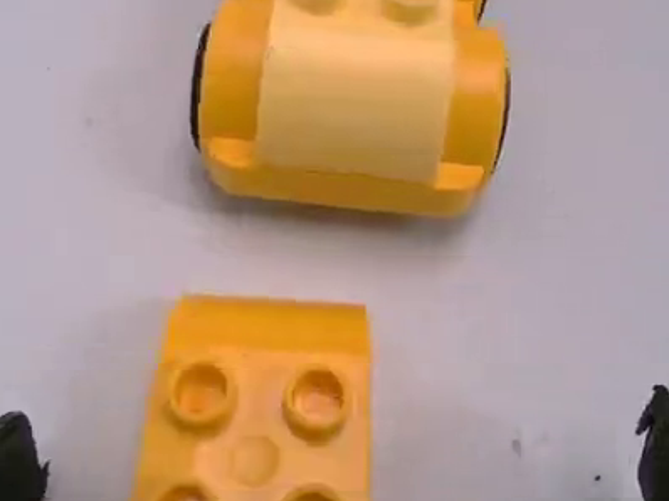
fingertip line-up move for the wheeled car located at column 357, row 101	Right by 0.3 cm, up by 4.0 cm
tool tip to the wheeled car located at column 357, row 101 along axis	3.9 cm
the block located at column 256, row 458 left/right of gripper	Left
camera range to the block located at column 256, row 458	8.7 cm
